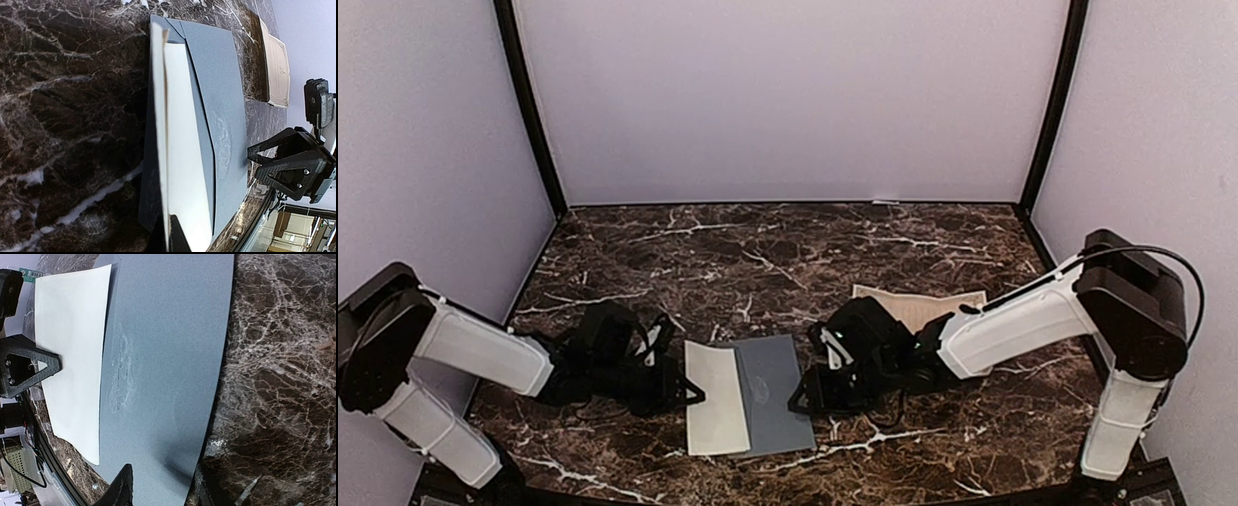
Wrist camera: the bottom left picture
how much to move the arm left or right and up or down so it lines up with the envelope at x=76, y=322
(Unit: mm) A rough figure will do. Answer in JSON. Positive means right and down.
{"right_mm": -82, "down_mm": -72}
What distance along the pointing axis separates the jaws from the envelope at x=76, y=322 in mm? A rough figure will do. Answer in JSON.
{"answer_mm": 95}
